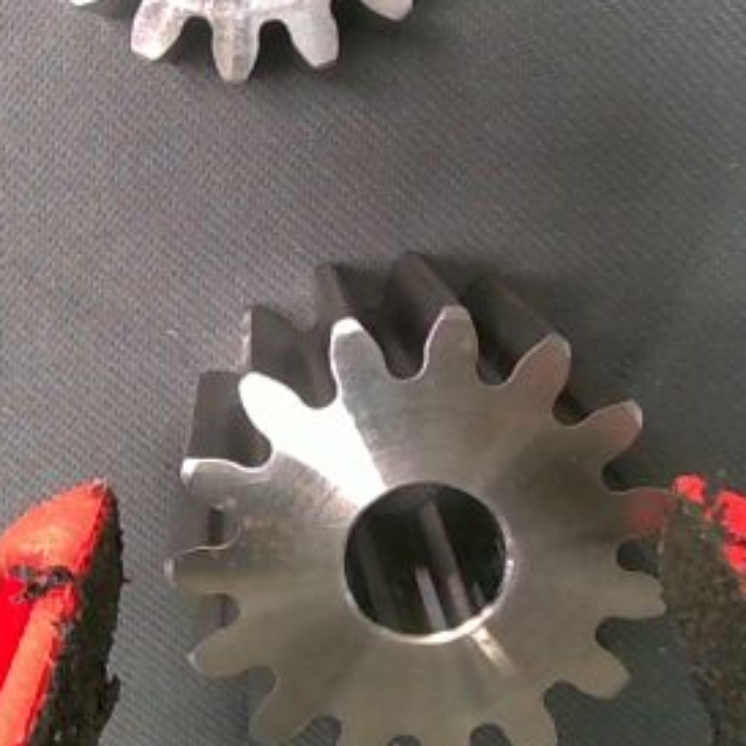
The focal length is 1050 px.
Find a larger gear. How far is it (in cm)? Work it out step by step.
Pixel: (485, 493)
Opposite edges: (408, 736), (433, 272)
Span in pixels = √((433 − 408)² + (736 − 272)²) = 465 px
Physical span ≈ 4.6 cm
Depth = focal length × physical span / span in pixels = 1050 × 4.6 / 465 = 10.4 cm
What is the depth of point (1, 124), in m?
0.13
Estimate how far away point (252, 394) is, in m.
0.10
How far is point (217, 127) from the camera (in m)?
0.13
